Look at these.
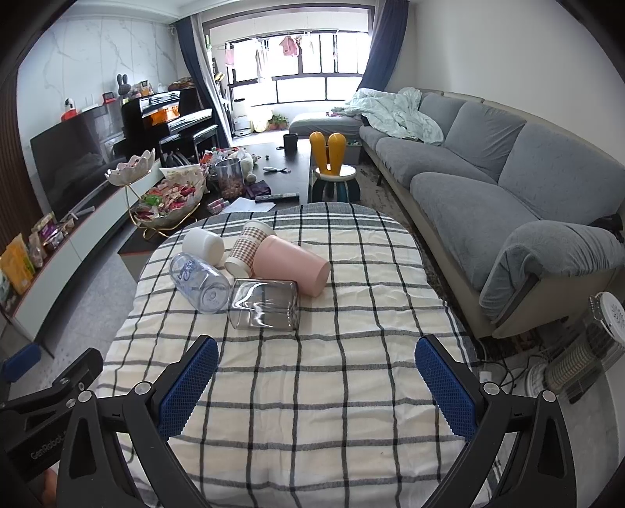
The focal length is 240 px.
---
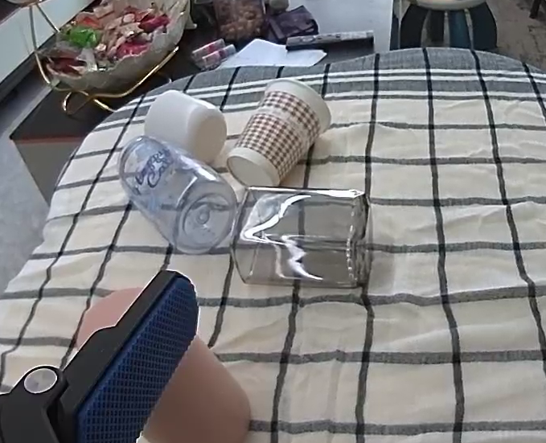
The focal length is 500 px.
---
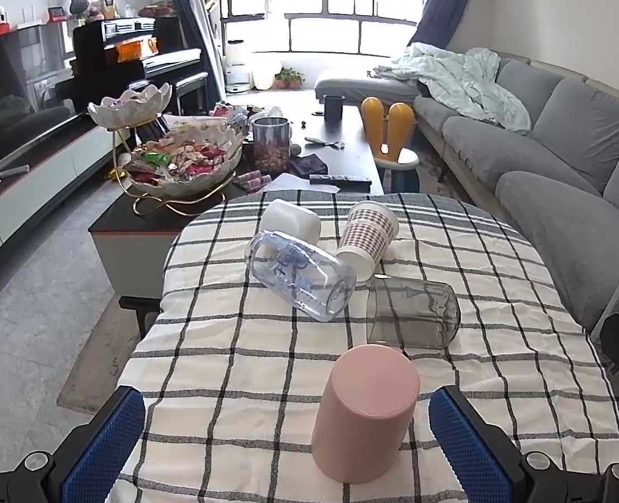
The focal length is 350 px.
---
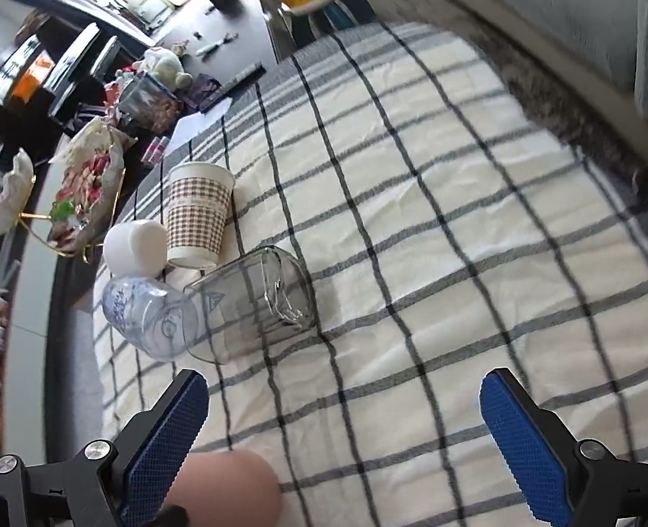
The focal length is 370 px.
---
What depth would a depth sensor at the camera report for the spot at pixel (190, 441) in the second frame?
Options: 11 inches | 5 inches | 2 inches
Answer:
11 inches
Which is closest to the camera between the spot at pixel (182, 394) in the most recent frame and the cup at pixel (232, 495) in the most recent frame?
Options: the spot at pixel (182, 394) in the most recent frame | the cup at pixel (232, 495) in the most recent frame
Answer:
the spot at pixel (182, 394) in the most recent frame
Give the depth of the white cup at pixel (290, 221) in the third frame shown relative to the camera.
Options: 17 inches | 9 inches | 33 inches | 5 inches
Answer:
17 inches
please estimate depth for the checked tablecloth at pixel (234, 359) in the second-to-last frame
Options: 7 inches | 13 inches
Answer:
13 inches
